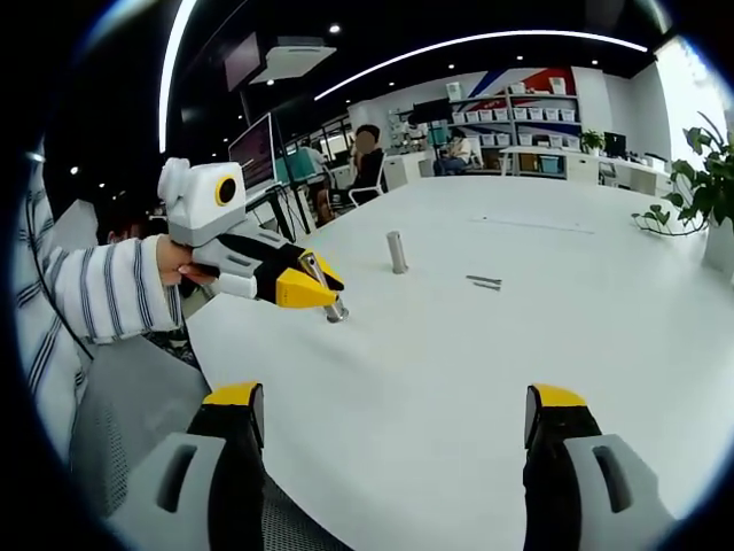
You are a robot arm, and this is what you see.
Find the real distance, not the image one, between the surface at <552, 378> and the surface at <291, 265>. Use centimeters.
25.5

Find the real distance, not the image one, between the surface at <524, 336> and the surface at <198, 179>. Use centimeters.
33.0

Find the real distance, not the image one, between the surface at <361, 170> and the surface at <438, 408>. Use centimeters.
234.3

Which is nearer in depth, the surface at <572, 338> or the surface at <361, 170>?
surface at <572, 338>

